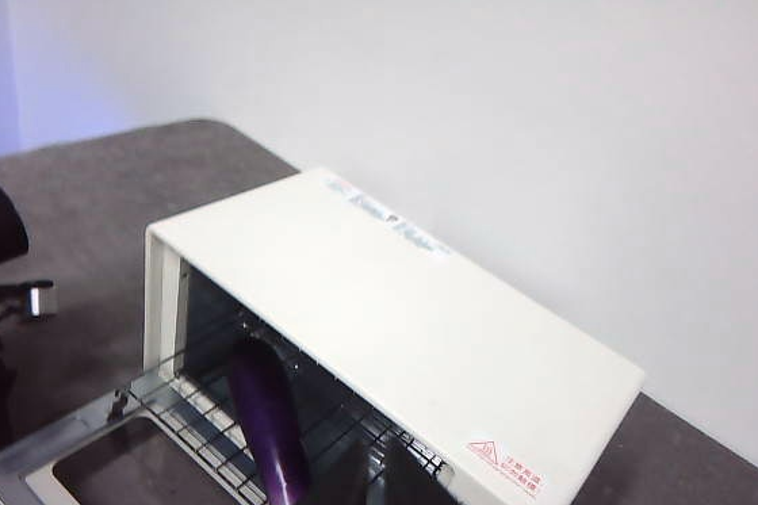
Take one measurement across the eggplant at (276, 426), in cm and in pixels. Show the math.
Real size ≈ 4.2 cm
Opposite edges: (244, 435), (298, 421)
Size in the image = √((298 − 244)² + (435 − 421)²) = 56 px
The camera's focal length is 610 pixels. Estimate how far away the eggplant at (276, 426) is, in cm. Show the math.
Depth = focal length × real size ÷ size in the image = 610 × 4.2 ÷ 56 = 45.8 cm
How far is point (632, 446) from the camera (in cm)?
72.1
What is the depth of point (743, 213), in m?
0.65
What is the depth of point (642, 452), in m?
0.72
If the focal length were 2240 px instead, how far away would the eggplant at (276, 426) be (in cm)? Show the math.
Depth = focal length × real size ÷ size in the image = 2240 × 4.2 ÷ 56 = 168.0 cm
